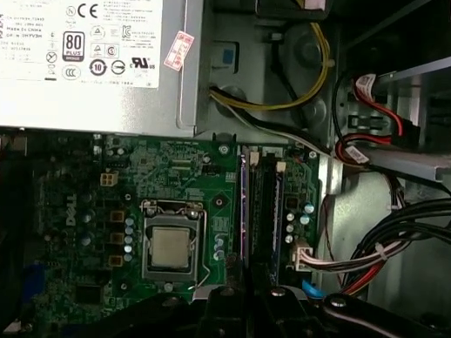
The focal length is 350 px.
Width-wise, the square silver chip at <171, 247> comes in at 3.0 cm.
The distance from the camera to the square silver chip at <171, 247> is 27.8 cm.
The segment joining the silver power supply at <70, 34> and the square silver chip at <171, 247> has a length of 19.4 cm.
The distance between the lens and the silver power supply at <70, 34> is 13.8 cm.
